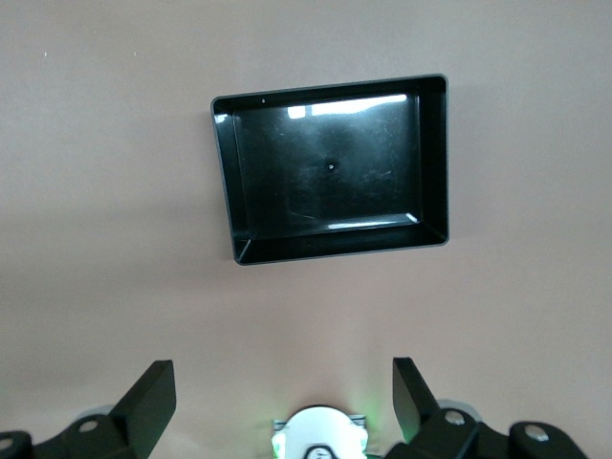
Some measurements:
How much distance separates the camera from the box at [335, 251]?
I'd estimate 56.8 centimeters.

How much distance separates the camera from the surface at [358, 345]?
I'd estimate 69.7 centimeters.

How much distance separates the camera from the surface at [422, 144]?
I'd estimate 59.9 centimeters.

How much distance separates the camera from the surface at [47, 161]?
I'd estimate 60.7 centimeters.

